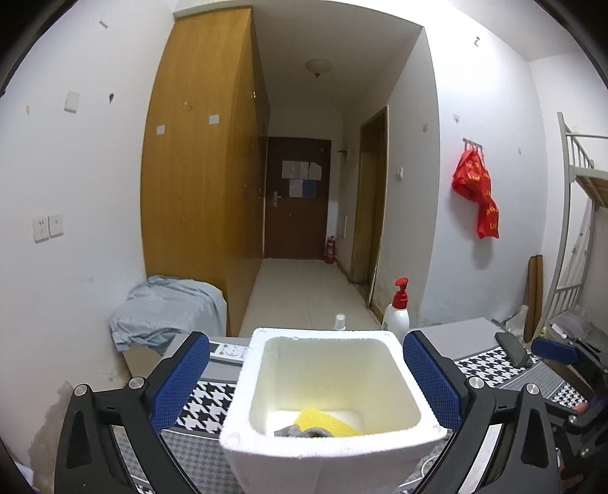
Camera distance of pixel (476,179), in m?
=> roughly 1.082 metres
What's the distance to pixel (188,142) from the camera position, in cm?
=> roughly 111.5 centimetres
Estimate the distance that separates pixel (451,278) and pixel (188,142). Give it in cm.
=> roughly 190.4 centimetres
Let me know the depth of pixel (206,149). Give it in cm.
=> roughly 114.4 centimetres
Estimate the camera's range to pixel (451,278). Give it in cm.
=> roughly 139.6 centimetres
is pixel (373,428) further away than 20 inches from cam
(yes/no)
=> no
